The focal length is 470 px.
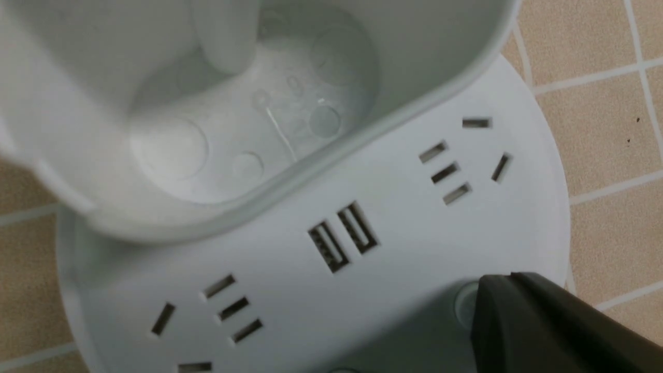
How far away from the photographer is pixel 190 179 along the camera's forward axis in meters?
0.122

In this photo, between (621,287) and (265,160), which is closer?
(265,160)

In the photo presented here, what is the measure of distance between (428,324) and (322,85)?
0.069 m

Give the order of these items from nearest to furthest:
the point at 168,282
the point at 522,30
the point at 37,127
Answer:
1. the point at 37,127
2. the point at 168,282
3. the point at 522,30

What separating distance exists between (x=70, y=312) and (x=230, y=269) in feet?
0.123

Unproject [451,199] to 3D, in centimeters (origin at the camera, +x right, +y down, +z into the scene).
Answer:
(3.0, 0.2, 11.9)

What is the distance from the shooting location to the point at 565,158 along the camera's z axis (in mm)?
156

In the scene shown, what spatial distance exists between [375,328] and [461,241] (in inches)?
1.22

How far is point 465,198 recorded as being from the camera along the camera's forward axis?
0.120 meters

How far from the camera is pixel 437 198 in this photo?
0.119m

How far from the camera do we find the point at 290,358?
112 mm

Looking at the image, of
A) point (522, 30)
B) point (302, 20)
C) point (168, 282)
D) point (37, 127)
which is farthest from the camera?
point (522, 30)

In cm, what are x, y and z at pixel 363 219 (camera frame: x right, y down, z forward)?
(0.7, 0.7, 11.5)

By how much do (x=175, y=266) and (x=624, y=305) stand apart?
0.151m

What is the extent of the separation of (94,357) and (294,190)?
0.060 metres

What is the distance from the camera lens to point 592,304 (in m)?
0.162

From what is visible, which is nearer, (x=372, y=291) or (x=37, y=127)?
(x=37, y=127)

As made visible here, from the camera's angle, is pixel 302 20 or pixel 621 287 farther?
pixel 621 287

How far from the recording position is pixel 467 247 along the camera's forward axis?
0.120 meters

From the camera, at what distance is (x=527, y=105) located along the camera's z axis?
0.124 metres

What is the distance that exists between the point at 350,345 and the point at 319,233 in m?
0.028

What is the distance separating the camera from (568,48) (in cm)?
15.3

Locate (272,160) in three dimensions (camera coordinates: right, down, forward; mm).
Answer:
(-17, -9, 126)
